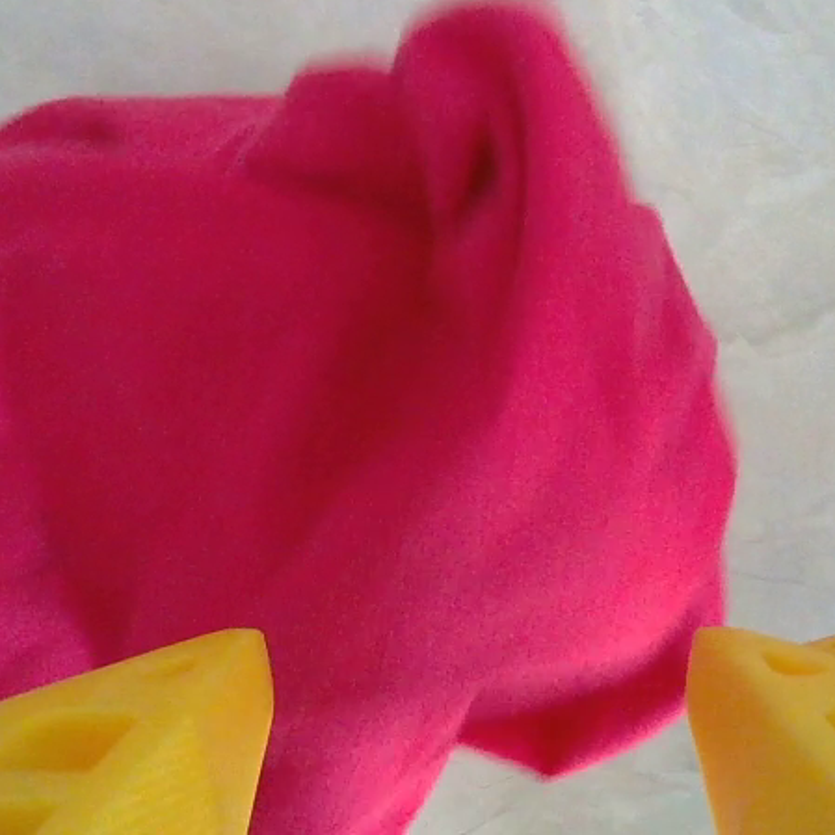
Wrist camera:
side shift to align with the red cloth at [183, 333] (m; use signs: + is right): -0.07
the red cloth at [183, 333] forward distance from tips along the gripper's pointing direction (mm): 98
